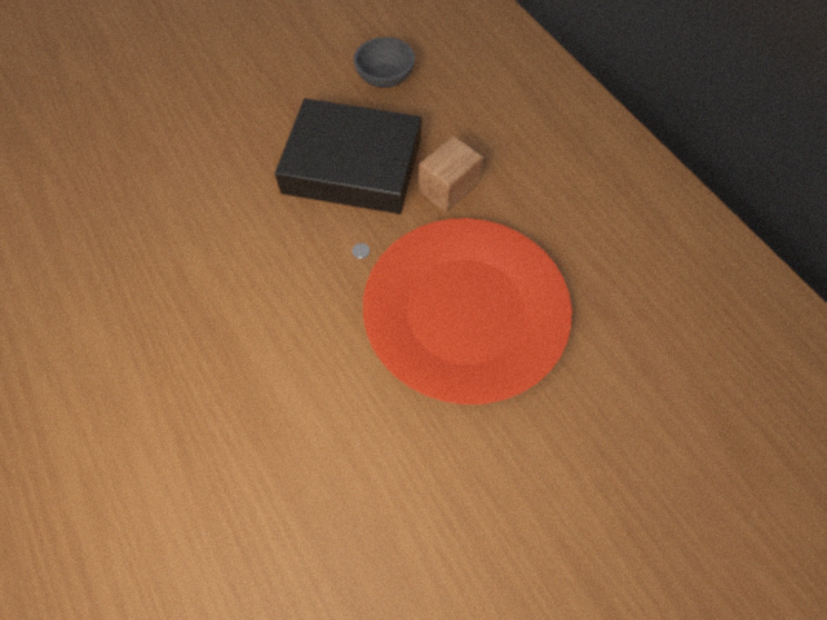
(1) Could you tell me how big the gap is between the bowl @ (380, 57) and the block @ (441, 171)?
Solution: 0.136 m
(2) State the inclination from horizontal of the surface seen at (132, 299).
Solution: 0°
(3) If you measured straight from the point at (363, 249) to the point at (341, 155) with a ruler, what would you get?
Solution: 0.119 m
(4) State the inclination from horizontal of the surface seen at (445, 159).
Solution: 0°
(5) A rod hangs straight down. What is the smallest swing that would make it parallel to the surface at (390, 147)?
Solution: 90°
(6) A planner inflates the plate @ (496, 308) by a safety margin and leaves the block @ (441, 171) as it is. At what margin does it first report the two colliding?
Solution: 0.021 m
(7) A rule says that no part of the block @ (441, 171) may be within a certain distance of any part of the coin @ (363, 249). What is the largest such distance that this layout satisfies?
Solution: 0.100 m
